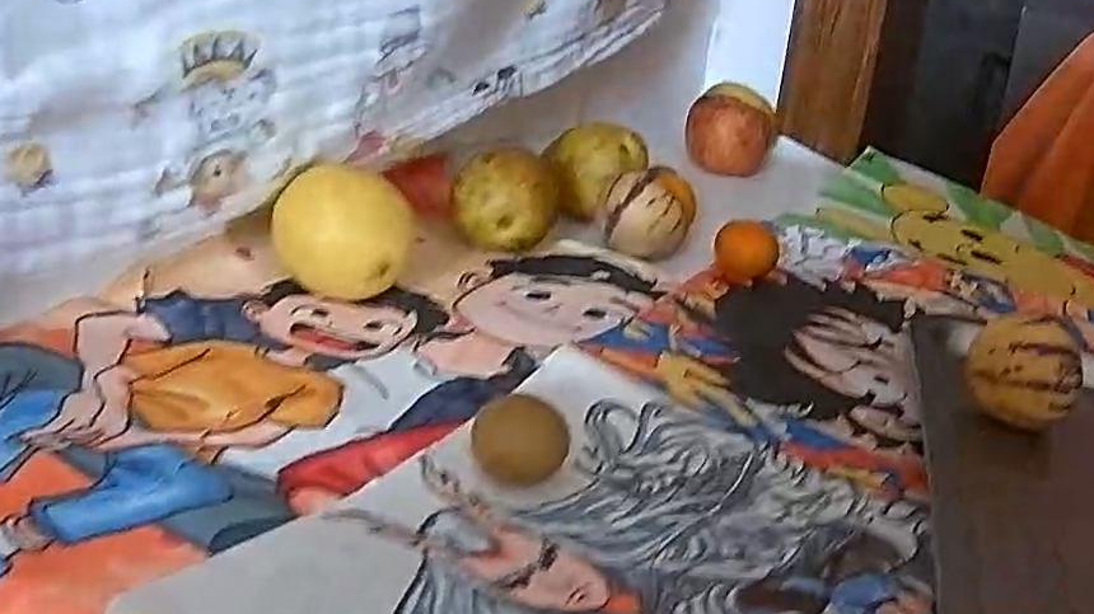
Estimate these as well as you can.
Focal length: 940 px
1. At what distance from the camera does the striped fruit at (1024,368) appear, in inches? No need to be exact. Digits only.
13
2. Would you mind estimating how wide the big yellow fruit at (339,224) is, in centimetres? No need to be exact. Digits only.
6
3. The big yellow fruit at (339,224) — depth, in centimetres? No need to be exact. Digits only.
36
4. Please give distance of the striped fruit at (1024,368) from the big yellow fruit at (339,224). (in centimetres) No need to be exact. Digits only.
28
